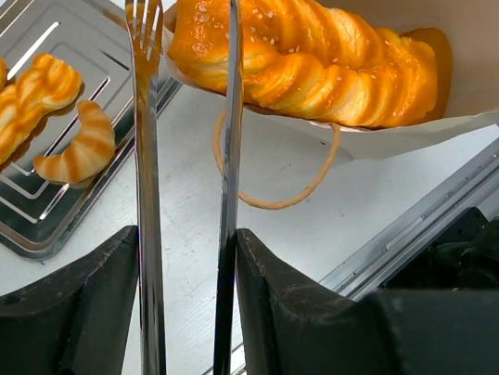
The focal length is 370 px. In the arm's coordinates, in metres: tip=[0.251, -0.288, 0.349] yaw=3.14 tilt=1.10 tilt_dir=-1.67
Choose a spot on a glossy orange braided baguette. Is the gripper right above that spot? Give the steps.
Glossy orange braided baguette: at (309, 57)
Spot straight below the gripper: (152, 258)
Gap right in the picture ≈ 0.091 m
Gap up in the picture ≈ 0.127 m
Picture right, in the arm's axes = (cos(yaw), sin(yaw)) = (cos(3.14), sin(3.14)) = (-1.000, 0.002)
Picture up, in the arm's axes = (-sin(yaw), cos(yaw)) = (-0.002, -1.000)
Move = gap right × picture right + gap up × picture up = 0.091 × (-1.000, 0.002) + 0.127 × (-0.002, -1.000) = (-0.091, -0.127) m
New position = tip + move = (0.251, -0.288) + (-0.091, -0.127) = (0.160, -0.415) m
Length of the move = √((-0.091)² + (-0.127)²) = 0.156 m
Lined up (within 0.02 m)? 0.156 ≥ 0.02, so no
